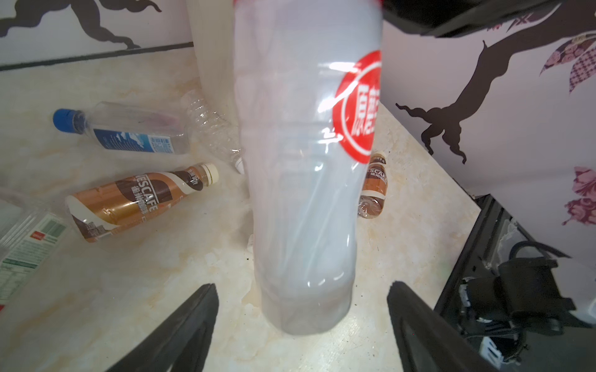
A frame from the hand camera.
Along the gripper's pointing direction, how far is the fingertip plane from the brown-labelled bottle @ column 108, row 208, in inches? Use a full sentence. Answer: In the gripper's forward direction, the gap from the tips to the brown-labelled bottle @ column 108, row 208 measures 5.2 inches.
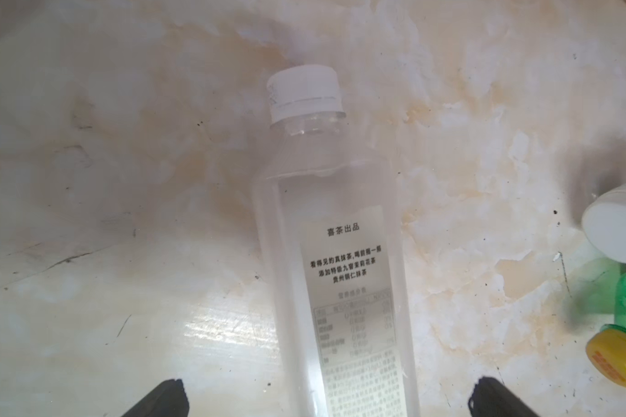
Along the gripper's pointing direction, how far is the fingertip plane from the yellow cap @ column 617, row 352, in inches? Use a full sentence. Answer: In the gripper's forward direction, the gap from the tips to the yellow cap @ column 617, row 352 measures 2.8 inches.
